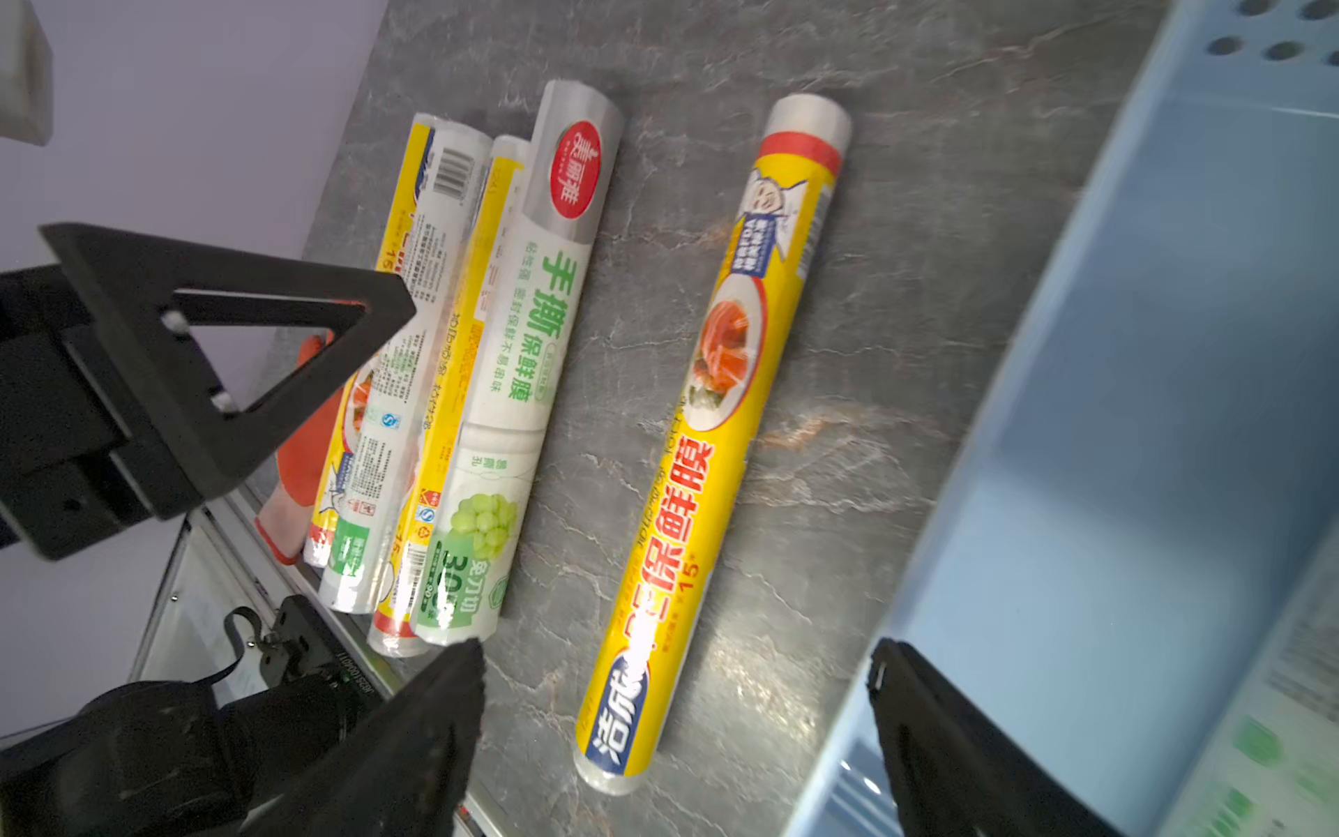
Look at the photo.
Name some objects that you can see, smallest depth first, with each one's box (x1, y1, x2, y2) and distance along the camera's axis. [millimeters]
1. yellow cling film roll: [573, 94, 851, 794], 208 mm
2. yellow cling film roll: [368, 136, 529, 656], 286 mm
3. yellow cling film roll: [319, 121, 493, 614], 290 mm

